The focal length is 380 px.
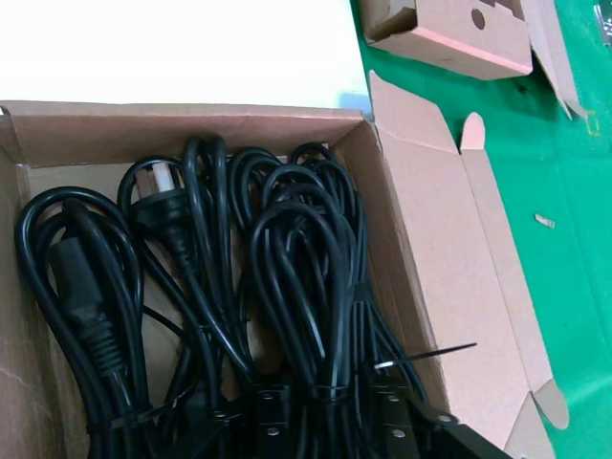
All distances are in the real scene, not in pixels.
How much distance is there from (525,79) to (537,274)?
9.92 inches

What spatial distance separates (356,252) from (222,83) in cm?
14.2

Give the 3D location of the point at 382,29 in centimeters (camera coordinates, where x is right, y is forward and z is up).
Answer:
(6.3, 31.5, 17.2)

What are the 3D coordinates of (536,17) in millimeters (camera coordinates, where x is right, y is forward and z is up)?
(311, 503, 292)

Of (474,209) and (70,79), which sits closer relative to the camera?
(70,79)

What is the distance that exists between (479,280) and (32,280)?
0.30 metres

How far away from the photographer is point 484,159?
1.239ft

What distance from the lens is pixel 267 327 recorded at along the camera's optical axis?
22.0cm

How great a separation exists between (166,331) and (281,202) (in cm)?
9.3

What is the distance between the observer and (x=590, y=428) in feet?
1.26

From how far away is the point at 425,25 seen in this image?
0.29m

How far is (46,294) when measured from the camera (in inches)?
6.29

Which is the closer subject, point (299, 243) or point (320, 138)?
point (299, 243)

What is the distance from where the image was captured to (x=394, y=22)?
0.31m

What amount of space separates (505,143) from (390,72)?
168 millimetres

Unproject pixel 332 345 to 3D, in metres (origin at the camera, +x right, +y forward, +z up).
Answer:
(0.011, 0.174, -0.053)

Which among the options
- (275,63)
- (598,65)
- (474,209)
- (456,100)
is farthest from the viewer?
(598,65)

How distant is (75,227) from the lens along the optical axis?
170mm

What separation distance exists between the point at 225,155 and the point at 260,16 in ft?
0.45

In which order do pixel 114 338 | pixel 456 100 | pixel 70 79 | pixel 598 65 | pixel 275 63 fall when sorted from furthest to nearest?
pixel 598 65 > pixel 456 100 > pixel 275 63 > pixel 70 79 > pixel 114 338

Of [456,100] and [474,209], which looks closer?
[474,209]

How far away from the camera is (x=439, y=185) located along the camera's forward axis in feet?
0.98

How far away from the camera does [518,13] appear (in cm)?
38.8
